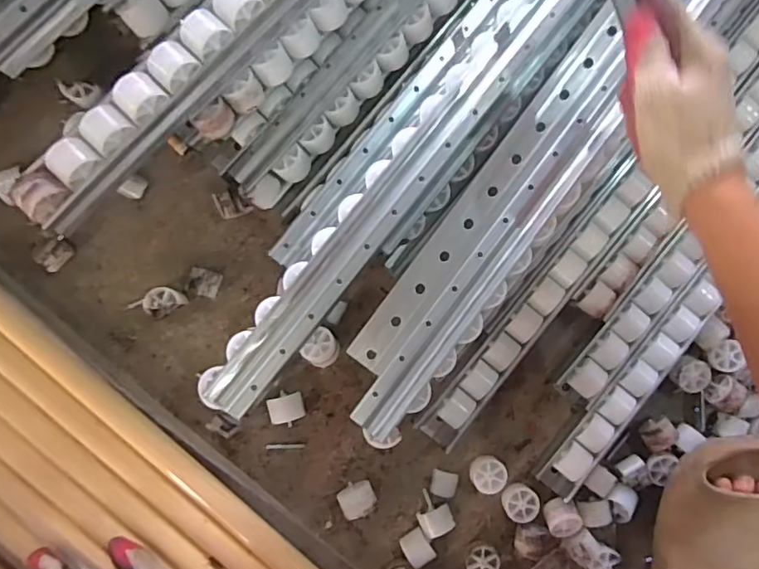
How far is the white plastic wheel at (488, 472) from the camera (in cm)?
57.9
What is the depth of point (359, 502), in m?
0.555
